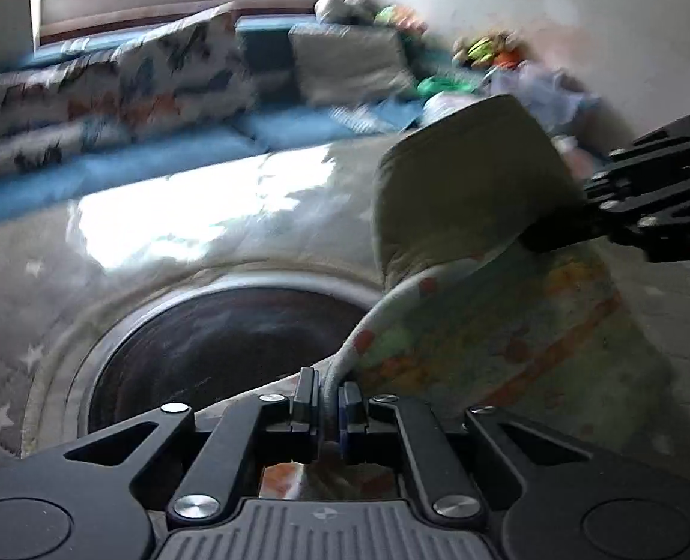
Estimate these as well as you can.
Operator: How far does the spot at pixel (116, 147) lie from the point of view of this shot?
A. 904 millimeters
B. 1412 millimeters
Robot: B
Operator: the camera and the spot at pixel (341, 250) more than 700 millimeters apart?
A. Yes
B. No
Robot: B
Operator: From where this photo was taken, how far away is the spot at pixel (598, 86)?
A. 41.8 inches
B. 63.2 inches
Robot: B
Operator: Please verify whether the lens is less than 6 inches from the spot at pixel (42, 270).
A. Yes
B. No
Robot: B
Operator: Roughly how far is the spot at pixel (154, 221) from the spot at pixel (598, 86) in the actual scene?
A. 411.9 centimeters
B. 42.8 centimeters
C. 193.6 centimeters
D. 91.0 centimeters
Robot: C
